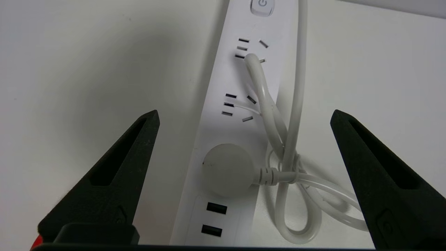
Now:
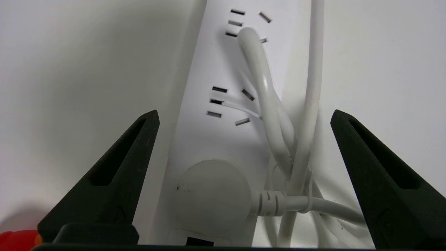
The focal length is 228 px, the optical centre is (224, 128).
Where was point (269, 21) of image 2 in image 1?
[267, 46]
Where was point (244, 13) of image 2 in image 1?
[248, 41]
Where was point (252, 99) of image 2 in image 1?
[254, 102]
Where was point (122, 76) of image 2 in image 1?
[151, 88]
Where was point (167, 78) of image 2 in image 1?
[187, 89]
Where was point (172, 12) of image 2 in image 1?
[190, 37]
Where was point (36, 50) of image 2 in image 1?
[84, 67]
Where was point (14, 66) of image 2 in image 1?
[68, 80]
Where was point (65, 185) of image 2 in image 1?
hidden
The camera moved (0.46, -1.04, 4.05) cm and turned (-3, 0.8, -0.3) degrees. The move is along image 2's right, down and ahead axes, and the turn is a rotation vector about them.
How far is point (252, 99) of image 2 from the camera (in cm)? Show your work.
In image 1: (254, 102)
Lens distortion: small
With the camera's turn undone = (254, 102) rotated by (3, -0.8, 0.3) degrees = (251, 90)
Parallax in y = 90 - 99 = -9 px, too small to triangulate
Depth: about 12.9 cm
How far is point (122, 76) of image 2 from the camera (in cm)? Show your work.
In image 1: (151, 88)
Lens distortion: small
With the camera's turn undone = (151, 88) rotated by (3, -0.8, 0.3) degrees = (147, 75)
Parallax in x = 147 - 122 = 25 px
Pixels from centre = 147 - 224 = -77 px
Depth = (focal length * move right - pixels from centre * move ahead) / parallax = (228 * 0.46 - (-77) * 4.05) / 25 = (104.88 - (-311.85)) / 25 = 416.73 / 25 = 16.7 cm
